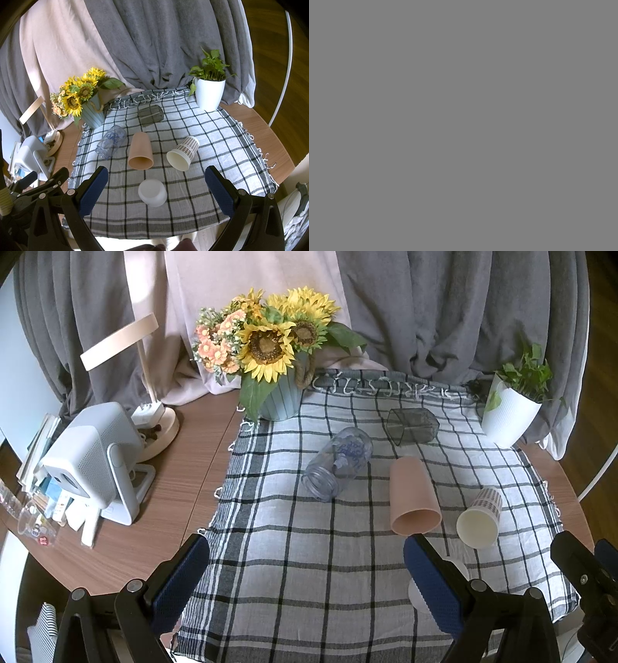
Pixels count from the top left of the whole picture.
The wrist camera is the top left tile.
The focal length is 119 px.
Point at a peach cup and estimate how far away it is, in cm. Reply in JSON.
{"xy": [140, 151], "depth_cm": 32.1}
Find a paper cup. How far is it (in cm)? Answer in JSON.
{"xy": [183, 153], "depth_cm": 29.6}
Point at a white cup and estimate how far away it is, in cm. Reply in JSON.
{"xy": [152, 192], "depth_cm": 24.1}
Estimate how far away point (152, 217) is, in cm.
24.8
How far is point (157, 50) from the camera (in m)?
0.460
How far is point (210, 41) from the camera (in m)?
0.364
